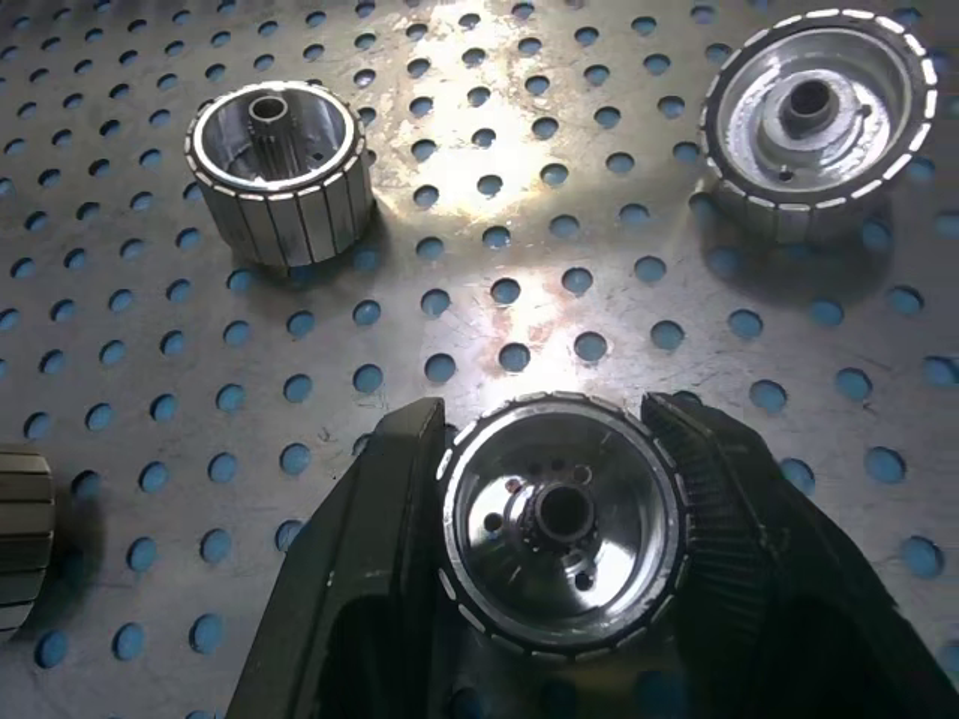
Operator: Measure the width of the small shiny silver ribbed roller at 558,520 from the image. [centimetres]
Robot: 3.7cm.
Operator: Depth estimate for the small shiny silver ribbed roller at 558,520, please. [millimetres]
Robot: 86mm.
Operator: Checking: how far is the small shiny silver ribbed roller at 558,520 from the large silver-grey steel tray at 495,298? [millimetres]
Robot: 58mm.
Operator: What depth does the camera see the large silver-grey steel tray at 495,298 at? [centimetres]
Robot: 13.0cm.
